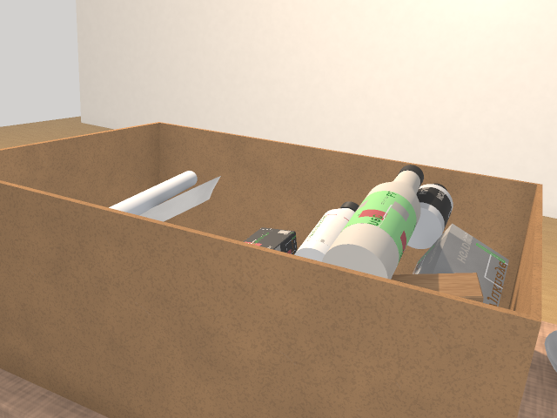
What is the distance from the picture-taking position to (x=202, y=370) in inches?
17.95

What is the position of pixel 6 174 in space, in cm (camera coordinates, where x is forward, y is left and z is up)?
(64.8, 33.4, 4.2)

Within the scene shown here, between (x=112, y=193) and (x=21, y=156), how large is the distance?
0.181m

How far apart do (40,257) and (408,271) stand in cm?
49.4

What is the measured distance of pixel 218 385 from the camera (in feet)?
1.484

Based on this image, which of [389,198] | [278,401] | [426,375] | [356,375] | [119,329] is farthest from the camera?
[389,198]

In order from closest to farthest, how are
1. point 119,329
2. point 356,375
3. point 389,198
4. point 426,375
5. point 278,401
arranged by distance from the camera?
point 426,375
point 356,375
point 278,401
point 119,329
point 389,198

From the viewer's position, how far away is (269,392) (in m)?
0.429

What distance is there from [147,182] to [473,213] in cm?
52.2

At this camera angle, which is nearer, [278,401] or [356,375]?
[356,375]

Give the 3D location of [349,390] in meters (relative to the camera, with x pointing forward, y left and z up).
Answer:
(0.395, -0.053, -0.136)

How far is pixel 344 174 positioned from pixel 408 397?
0.440m

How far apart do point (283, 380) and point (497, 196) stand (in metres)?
0.419

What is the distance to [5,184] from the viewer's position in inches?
20.01

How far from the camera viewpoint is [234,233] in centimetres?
88.7

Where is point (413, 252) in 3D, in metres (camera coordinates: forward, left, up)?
(0.758, -0.194, -0.063)

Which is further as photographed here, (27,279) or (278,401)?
(27,279)

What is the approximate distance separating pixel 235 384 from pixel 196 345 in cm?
4.7

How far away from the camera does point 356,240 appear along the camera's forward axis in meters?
0.450

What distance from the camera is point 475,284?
481 mm

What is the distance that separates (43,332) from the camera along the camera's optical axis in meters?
0.539

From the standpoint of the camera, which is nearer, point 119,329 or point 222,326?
point 222,326

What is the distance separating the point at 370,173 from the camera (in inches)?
29.81
